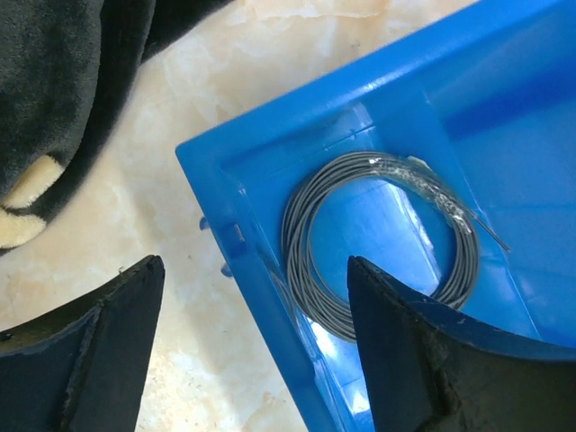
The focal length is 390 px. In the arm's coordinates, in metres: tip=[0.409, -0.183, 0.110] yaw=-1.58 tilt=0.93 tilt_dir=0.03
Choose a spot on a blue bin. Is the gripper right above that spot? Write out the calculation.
Blue bin: at (490, 96)
Spot straight below the gripper: (254, 266)
Error right in the picture ≈ 0.110 m
Error up in the picture ≈ 0.078 m
Picture right, in the arm's axes = (cos(yaw), sin(yaw)) = (cos(-1.58), sin(-1.58)) = (-0.009, -1.000)
Picture up, in the arm's axes = (-sin(yaw), cos(yaw)) = (1.000, -0.009)
Move = error right × picture right + error up × picture up = 0.110 × (-0.009, -1.000) + 0.078 × (1.000, -0.009) = (0.077, -0.111) m
Goal = tip + move = (0.409, -0.183) + (0.077, -0.111) = (0.486, -0.294) m
Length of the move = √(0.077² + (-0.111)²) = 0.135 m
Lined up (within 0.02 m)? 0.135 ≥ 0.02, so no
